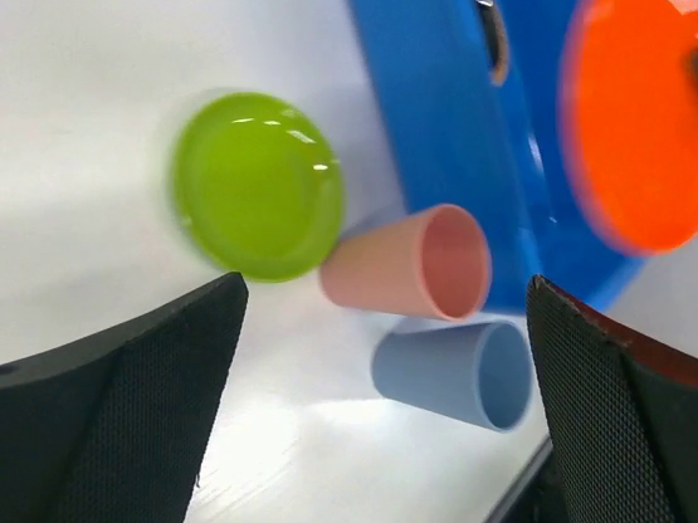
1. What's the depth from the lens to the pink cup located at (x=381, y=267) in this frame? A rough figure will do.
Roughly 0.37 metres
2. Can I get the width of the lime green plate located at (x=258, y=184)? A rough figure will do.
Roughly 0.15 metres
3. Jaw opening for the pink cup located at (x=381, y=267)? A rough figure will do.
Roughly 0.07 metres
